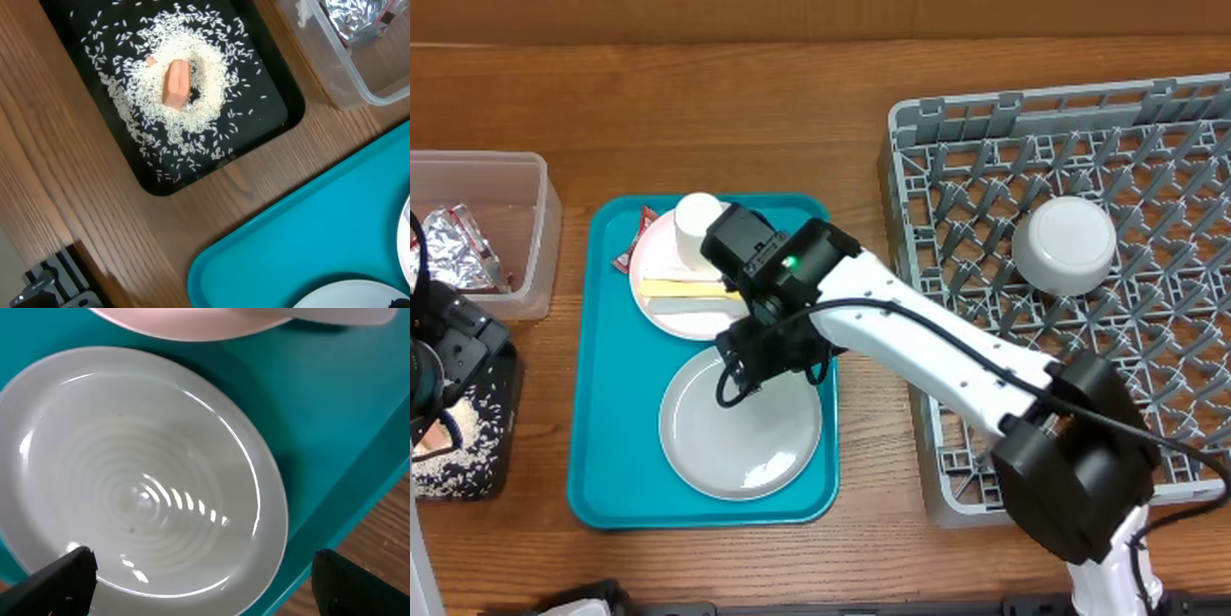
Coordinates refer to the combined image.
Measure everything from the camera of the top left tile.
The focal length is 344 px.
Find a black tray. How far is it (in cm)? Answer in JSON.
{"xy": [254, 95], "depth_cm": 37.6}
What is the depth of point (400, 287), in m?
0.388
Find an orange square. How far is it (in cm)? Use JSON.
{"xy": [175, 81], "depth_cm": 33.5}
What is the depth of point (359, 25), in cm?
31.2
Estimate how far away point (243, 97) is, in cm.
37.6
